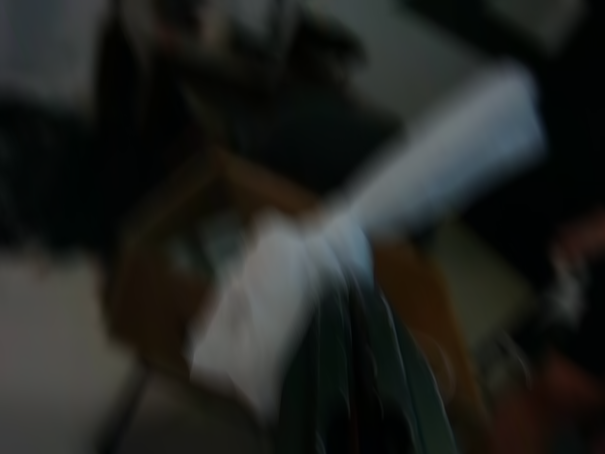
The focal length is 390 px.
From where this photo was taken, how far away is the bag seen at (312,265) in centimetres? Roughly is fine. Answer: The estimated depth of the bag seen at (312,265) from the camera is 11 centimeters.
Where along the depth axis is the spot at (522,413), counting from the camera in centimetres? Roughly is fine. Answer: In camera coordinates, the spot at (522,413) has a depth of 90 centimeters.
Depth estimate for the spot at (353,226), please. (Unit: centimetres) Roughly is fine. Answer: Along the camera's viewing axis, the spot at (353,226) is 12 centimeters out.
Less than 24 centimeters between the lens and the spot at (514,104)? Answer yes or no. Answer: yes
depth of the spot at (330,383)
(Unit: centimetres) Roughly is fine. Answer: The distance from the camera to the spot at (330,383) comes out to 7 centimeters.
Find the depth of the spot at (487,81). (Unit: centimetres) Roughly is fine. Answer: The depth of the spot at (487,81) is 12 centimeters.
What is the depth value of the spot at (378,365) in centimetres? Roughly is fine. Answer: Looking through the camera, the spot at (378,365) is about 7 centimeters away.
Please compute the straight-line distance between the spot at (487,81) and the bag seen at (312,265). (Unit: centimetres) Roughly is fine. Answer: distance from the spot at (487,81) to the bag seen at (312,265) is roughly 8 centimeters
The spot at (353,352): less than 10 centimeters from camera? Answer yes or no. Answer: yes
